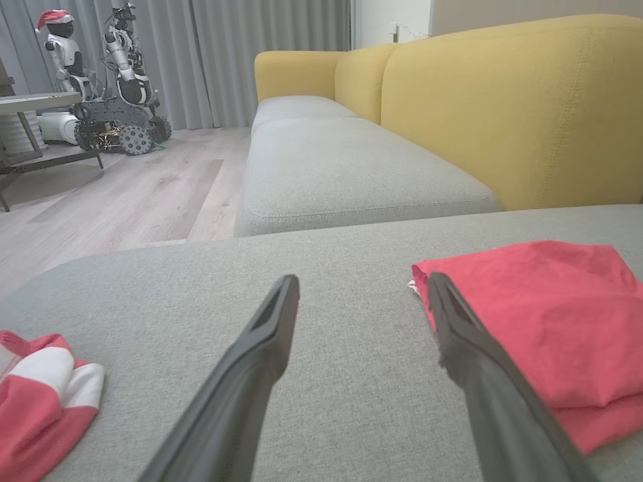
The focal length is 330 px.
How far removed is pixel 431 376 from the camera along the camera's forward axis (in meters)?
0.220

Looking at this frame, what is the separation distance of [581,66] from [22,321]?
86.1cm

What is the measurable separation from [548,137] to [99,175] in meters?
2.309

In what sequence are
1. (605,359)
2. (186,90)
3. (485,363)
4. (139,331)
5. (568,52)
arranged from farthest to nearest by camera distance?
(186,90) > (568,52) > (139,331) > (605,359) > (485,363)

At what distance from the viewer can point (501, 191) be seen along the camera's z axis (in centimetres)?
72.2

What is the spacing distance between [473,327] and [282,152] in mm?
881

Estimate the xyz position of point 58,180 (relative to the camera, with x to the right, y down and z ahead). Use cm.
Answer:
(-152.2, -35.1, 205.5)

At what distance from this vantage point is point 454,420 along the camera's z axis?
19.2cm

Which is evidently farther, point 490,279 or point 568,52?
point 568,52

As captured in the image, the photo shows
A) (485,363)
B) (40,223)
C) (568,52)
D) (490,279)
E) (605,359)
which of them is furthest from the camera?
(40,223)

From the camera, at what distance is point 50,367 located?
0.221m

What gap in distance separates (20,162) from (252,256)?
299.0 cm

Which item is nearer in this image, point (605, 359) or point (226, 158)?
point (605, 359)

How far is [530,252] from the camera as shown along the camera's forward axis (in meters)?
0.271

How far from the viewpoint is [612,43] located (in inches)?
20.08

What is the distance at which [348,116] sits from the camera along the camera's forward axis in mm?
1550

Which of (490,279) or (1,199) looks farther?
(1,199)

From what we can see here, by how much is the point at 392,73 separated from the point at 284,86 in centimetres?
150.1

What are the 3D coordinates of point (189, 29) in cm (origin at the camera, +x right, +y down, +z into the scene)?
(-119.9, -193.0, 317.1)

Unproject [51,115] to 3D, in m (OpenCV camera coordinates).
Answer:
(-2.158, -1.006, 2.836)

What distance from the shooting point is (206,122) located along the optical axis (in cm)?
352.5

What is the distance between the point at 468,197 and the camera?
0.664 meters

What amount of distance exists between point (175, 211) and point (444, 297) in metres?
1.597
